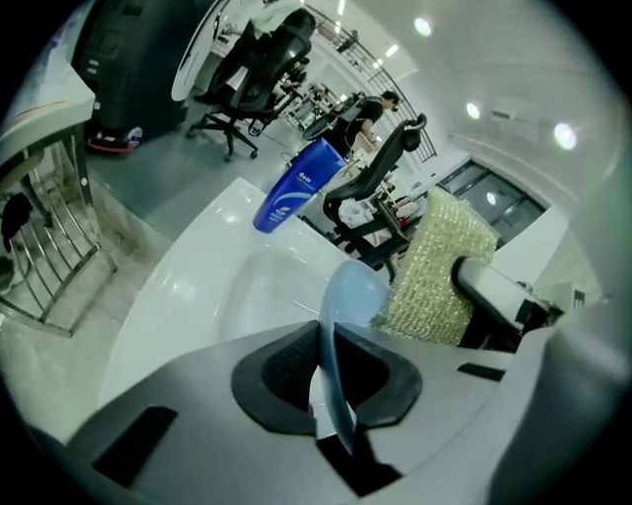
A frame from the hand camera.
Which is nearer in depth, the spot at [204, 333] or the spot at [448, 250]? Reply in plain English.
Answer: It looks like the spot at [448, 250] is nearer.
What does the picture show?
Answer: A fisheye view of a gripper holding a thin pale blue object over a white surface, with a bottle, a gold sponge and an office beyond.
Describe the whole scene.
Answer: A gripper with dark finger pads holds a thin, pale blue object over a glossy white surface. A blue bottle stands near the surface's edge, and a sparkly gold sponge is held by another gripper-like part on the right. Behind them is a bright office with black swivel chairs and a person in dark clothing.
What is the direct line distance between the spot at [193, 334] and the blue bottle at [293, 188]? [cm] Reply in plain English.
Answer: Estimated: 21.5 cm.
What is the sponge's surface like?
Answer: Glittery, woven gold texture
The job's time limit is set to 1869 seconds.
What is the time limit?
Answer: The time limit is 1869 seconds.
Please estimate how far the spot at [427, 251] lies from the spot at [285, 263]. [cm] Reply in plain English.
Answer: They're about 22.9 cm apart.
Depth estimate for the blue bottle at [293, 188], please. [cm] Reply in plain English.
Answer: It's about 19.7 cm away.
